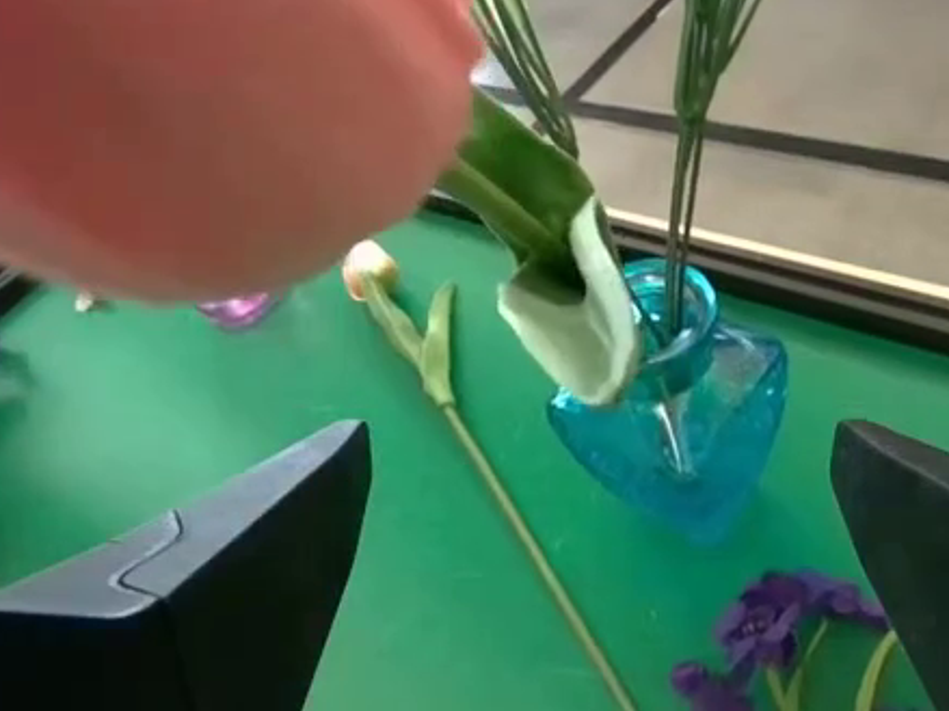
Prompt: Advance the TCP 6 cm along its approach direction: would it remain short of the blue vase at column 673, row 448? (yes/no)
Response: yes

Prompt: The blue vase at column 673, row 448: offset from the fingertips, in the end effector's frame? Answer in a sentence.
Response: You'd move 2.9 cm right, 5.8 cm down and 10.6 cm forward.

